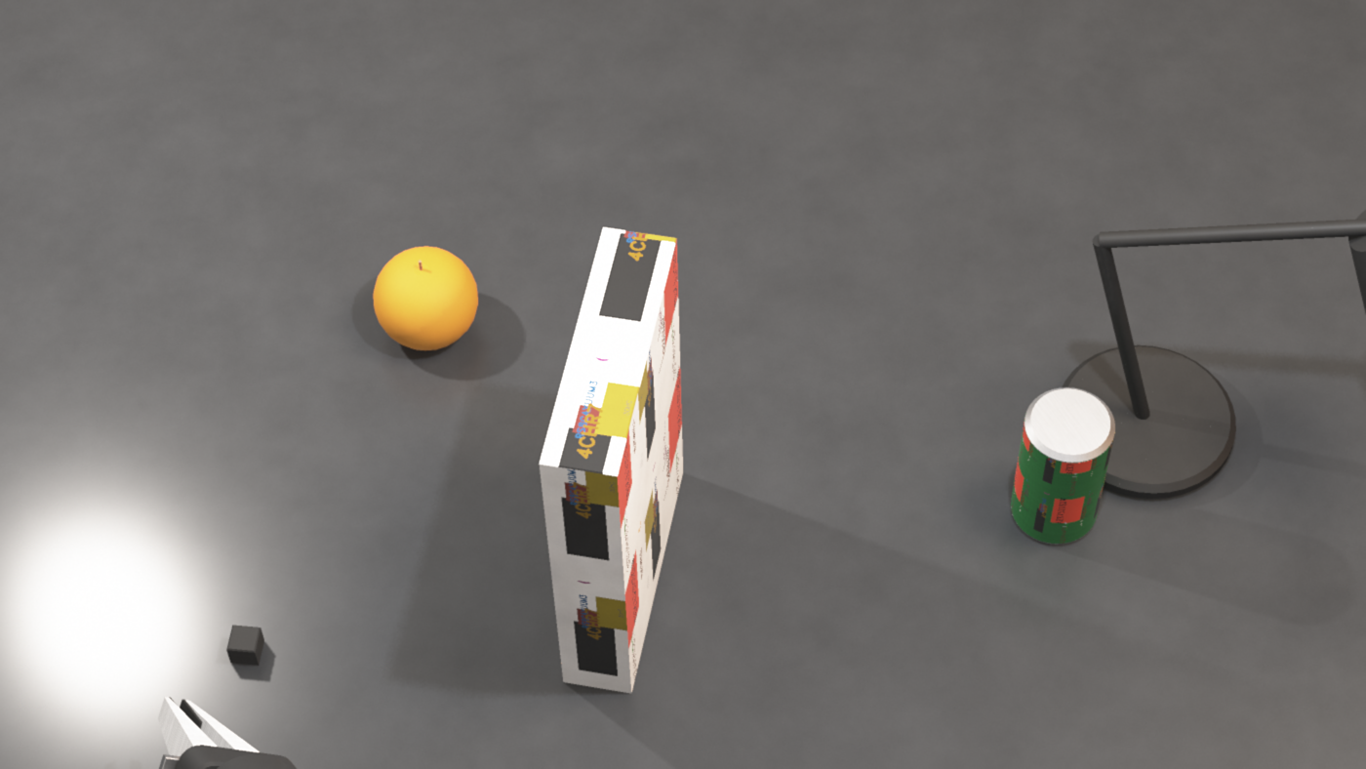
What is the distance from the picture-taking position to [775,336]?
2.09 meters

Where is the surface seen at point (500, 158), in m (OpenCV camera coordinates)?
(-0.155, -0.192, 2.202)

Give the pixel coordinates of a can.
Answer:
(1062, 465)

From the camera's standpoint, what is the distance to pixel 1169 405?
2.02 meters

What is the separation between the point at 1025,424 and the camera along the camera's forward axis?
1.90m

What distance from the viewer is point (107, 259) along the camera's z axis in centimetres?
214.6

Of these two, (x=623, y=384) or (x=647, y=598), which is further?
(x=647, y=598)

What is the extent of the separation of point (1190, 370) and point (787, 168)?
0.39m

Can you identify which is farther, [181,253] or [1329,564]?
[181,253]

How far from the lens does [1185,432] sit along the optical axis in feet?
6.59

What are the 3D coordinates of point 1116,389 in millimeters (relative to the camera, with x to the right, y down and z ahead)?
(340, 4, 2034)

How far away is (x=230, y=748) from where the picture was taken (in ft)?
5.69

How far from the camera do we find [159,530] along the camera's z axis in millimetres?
1994

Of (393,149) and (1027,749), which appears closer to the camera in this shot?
(1027,749)

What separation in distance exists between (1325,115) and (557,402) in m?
0.85

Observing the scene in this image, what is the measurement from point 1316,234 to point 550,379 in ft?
2.02

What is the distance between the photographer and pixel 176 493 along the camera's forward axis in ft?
6.61

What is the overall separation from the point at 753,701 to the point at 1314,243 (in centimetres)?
62.9
